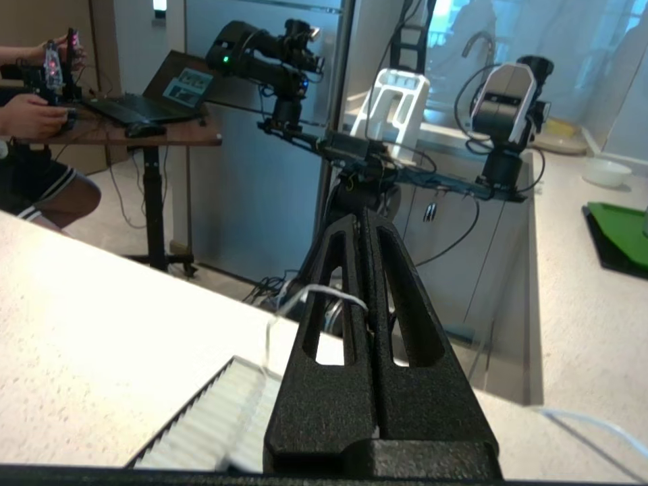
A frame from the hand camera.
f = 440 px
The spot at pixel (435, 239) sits 153 centimetres from the camera.
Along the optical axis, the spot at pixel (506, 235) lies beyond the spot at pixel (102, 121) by 20 centimetres.
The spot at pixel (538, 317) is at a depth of 55 centimetres.
